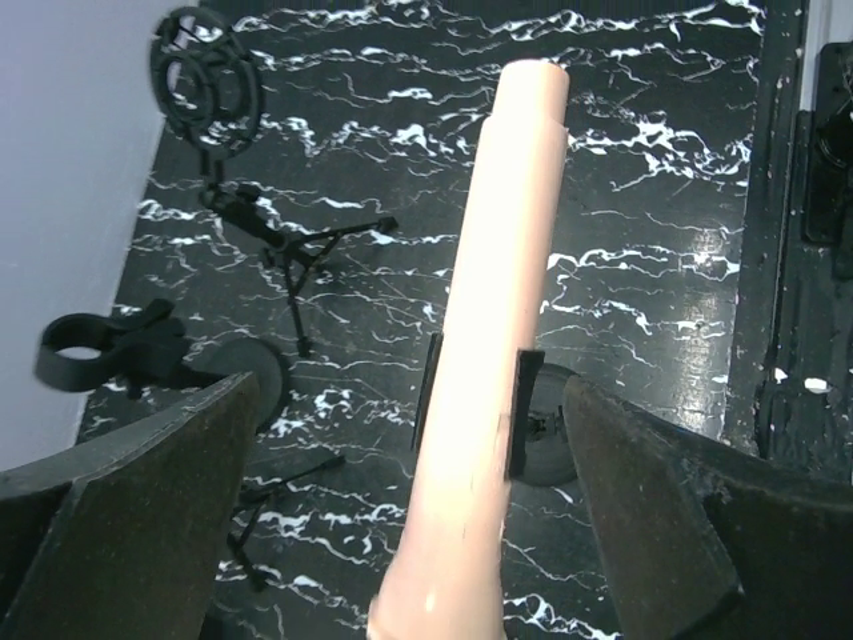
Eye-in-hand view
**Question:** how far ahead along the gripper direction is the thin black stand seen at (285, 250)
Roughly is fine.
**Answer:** About 304 millimeters

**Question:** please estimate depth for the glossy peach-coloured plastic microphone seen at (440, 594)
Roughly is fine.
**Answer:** About 166 millimeters

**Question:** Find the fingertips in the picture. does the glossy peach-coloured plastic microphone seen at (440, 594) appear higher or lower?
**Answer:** Lower

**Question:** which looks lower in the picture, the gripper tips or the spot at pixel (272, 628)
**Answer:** The spot at pixel (272, 628)

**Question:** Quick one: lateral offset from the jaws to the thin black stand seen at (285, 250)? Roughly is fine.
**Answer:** Left: 128 millimeters

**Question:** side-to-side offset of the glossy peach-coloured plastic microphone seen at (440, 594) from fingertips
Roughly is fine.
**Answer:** Right: 10 millimeters

